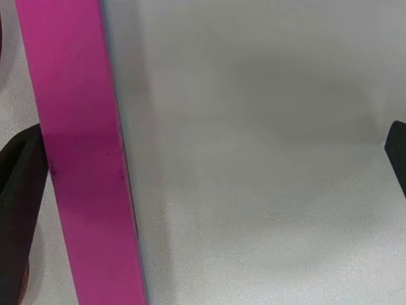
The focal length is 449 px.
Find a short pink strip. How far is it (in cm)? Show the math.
Location: (83, 145)
Edges: (44, 145), (120, 129)
Size in the image = sqrt((120 - 44)^2 + (145 - 129)^2) = 78 px
Real size ≈ 2.0 cm
Depth = focal length * real size / size in the image = 449 * 2.0 / 78 = 11.5 cm
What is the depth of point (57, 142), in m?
0.12
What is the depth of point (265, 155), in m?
0.13
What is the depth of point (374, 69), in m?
0.12
